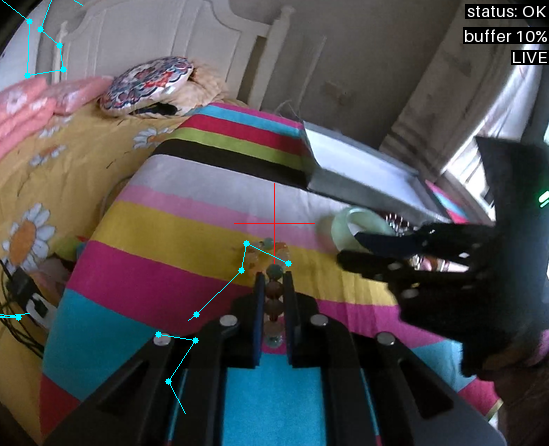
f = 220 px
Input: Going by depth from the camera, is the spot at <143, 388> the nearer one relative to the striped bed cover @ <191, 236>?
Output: yep
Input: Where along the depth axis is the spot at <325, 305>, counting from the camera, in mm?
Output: 150
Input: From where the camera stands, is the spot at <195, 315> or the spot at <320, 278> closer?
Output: spot at <195, 315>
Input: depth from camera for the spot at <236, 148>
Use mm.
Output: 274
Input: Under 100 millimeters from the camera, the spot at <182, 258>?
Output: nope
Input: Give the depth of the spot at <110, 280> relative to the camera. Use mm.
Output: 109
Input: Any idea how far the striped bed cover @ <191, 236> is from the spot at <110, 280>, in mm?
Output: 71
